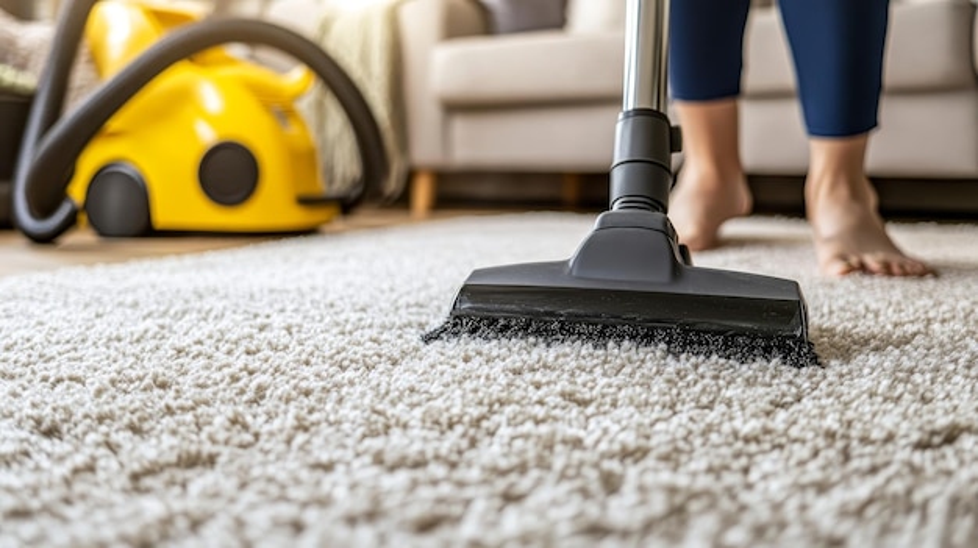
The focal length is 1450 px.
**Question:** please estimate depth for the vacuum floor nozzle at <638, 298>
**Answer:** Roughly 1.072 m.

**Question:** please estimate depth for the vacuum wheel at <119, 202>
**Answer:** Roughly 2.007 m.

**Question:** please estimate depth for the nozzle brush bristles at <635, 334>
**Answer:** Roughly 1.103 m.

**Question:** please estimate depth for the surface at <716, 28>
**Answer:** Roughly 1.702 m.

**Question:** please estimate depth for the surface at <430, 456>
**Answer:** Roughly 0.917 m.

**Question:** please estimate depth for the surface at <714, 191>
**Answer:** Roughly 1.796 m.

